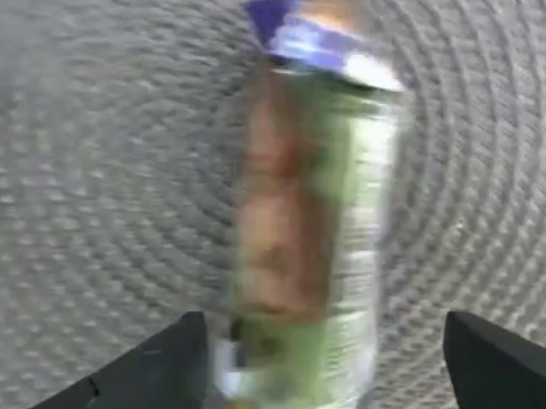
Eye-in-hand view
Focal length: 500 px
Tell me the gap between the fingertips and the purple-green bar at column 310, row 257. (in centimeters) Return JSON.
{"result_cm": 2.0}
